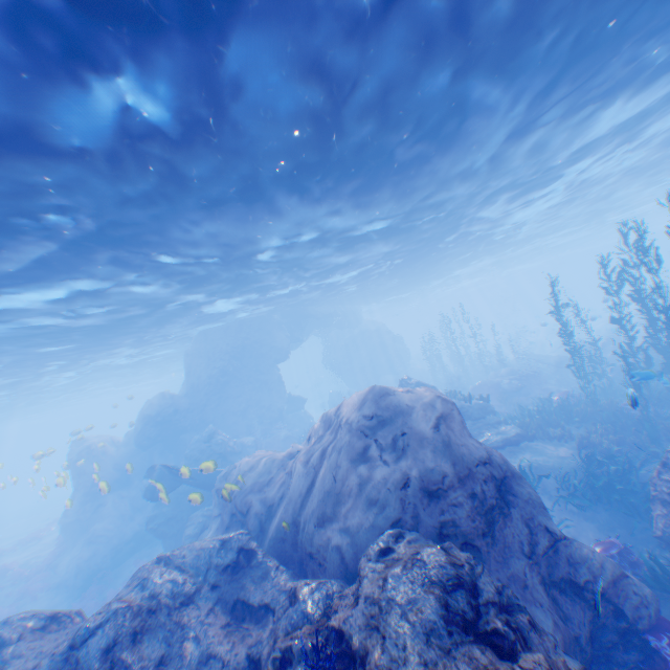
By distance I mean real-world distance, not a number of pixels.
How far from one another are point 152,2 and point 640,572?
48.4 ft

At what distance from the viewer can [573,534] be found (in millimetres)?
10297

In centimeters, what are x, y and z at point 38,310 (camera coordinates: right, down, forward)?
(-1306, -108, 1474)

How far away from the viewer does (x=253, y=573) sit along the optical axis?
7.21 metres

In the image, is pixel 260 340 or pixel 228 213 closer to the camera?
pixel 228 213

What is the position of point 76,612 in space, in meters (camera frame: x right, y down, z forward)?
(-5.92, 6.38, 7.69)

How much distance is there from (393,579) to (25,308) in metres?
17.5

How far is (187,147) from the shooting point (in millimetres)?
8195

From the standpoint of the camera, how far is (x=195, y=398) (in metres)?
26.8

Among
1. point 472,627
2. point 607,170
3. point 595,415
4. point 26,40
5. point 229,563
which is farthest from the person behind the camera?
point 607,170

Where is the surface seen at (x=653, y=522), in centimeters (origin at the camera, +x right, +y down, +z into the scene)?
(808, 476, 849)

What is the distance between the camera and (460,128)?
11.0 m

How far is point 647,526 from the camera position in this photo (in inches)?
380

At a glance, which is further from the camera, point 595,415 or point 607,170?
point 607,170

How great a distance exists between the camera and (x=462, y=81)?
8.91m

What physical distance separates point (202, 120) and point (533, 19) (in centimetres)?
790

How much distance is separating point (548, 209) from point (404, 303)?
1328 inches

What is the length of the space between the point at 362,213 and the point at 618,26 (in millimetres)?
9313

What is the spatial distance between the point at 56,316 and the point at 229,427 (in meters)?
15.4

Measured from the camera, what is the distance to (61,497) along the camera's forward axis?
155 feet

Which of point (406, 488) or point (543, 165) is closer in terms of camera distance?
point (406, 488)

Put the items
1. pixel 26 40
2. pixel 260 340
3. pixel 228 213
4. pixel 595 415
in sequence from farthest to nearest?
1. pixel 260 340
2. pixel 595 415
3. pixel 228 213
4. pixel 26 40

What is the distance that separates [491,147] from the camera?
42.6ft
